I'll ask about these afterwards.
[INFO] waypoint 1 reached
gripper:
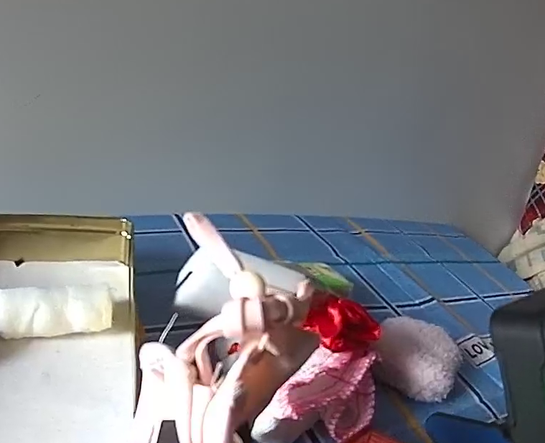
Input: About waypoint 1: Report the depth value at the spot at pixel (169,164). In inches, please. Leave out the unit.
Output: 16.8
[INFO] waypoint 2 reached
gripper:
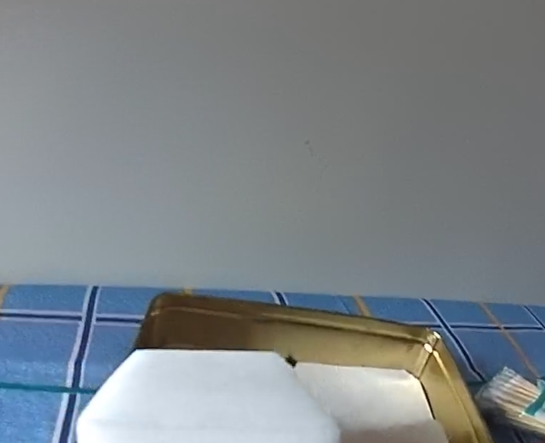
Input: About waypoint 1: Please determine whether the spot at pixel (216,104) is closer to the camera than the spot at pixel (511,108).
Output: Yes.
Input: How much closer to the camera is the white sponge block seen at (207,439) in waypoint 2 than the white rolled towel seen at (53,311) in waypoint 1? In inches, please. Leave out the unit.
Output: 5.1
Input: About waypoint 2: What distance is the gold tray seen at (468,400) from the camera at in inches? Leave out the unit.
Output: 8.5
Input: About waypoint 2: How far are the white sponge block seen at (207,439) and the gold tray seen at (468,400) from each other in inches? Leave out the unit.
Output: 7.3
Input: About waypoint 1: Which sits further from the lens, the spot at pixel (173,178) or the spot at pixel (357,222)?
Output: spot at pixel (357,222)
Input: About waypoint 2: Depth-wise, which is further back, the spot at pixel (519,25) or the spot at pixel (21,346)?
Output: spot at pixel (519,25)
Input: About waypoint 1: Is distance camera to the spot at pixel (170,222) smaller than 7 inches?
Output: No.
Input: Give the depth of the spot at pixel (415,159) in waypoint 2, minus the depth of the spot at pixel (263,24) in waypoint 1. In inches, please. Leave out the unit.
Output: -2.2
